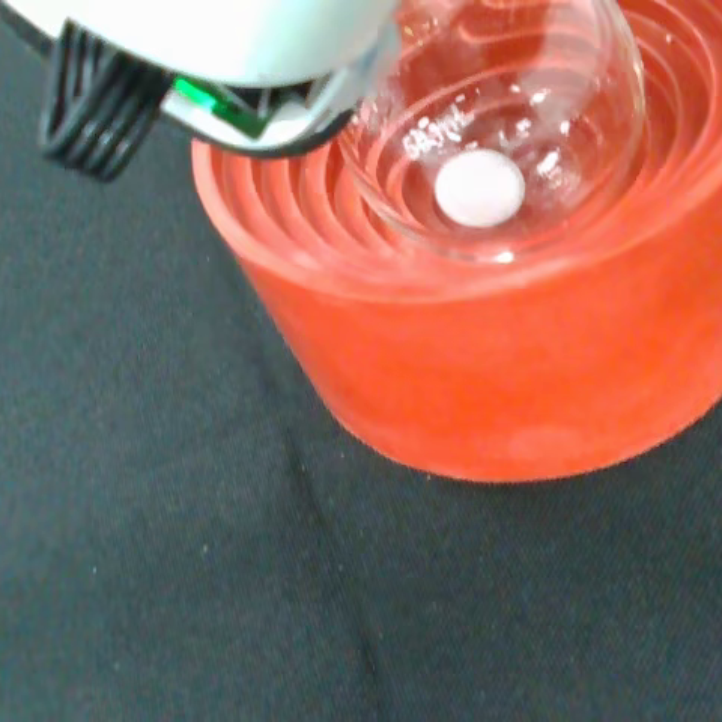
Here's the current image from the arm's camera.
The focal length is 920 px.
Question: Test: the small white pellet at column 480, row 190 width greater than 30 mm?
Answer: nope

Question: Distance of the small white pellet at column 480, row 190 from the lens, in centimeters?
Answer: It's 14.4 cm away.

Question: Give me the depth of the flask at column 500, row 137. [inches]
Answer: Roughly 5.7 in from the viewpoint.

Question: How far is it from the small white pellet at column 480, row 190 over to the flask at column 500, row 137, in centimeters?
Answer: My estimate is 0.9 cm.

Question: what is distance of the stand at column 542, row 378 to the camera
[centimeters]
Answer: Maybe 13.2 cm.

